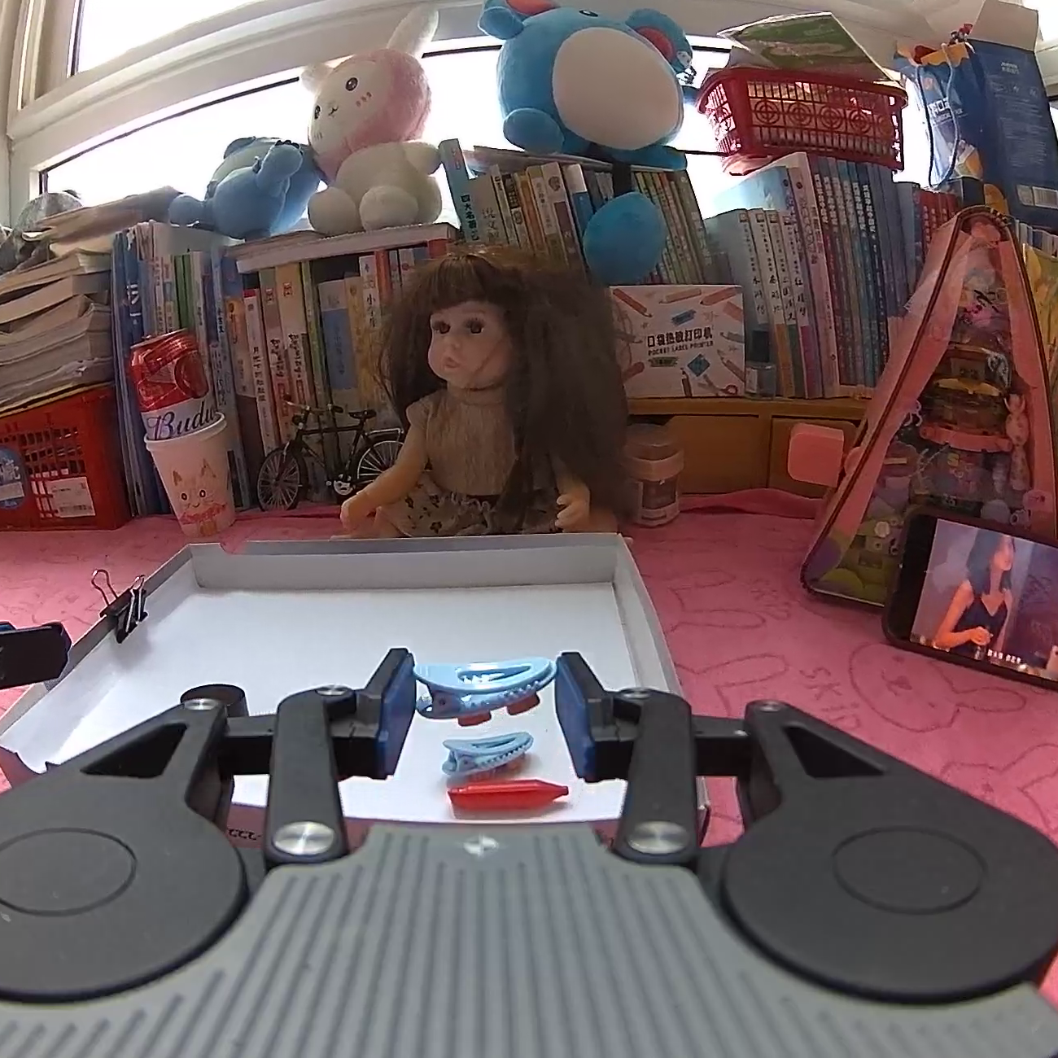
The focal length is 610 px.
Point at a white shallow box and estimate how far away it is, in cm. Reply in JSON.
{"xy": [267, 618], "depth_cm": 36.3}
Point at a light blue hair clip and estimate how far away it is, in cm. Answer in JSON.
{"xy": [470, 754], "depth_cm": 23.3}
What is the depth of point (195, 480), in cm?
49.2
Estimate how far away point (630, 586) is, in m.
0.331
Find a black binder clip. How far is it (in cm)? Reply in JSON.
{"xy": [126, 608], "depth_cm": 31.8}
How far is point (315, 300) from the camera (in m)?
0.533
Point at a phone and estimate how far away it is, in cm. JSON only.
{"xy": [999, 626], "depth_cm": 24.2}
